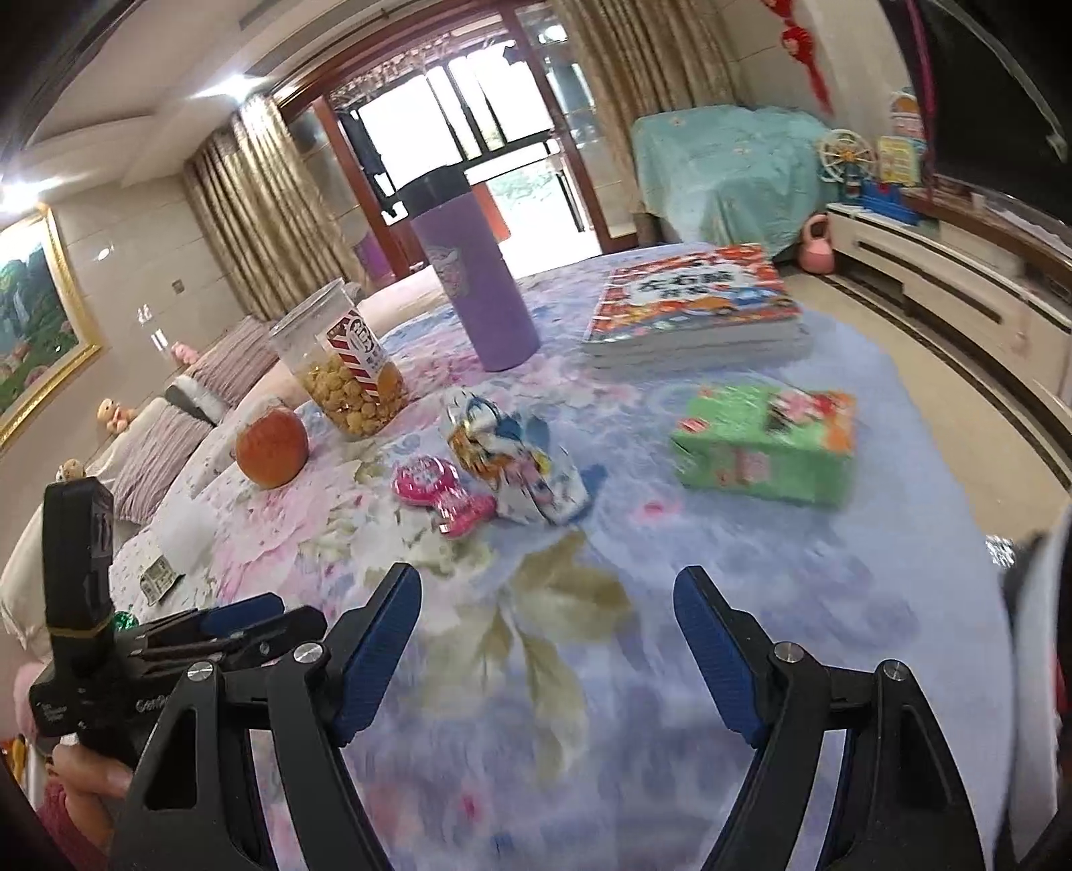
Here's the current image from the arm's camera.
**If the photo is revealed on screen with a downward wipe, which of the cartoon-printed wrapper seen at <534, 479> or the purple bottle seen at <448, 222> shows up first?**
the purple bottle

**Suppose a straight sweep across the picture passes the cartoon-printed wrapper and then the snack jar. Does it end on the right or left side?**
left

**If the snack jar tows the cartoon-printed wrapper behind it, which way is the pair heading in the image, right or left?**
left

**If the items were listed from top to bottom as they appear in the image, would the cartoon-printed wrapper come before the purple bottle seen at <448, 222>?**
no

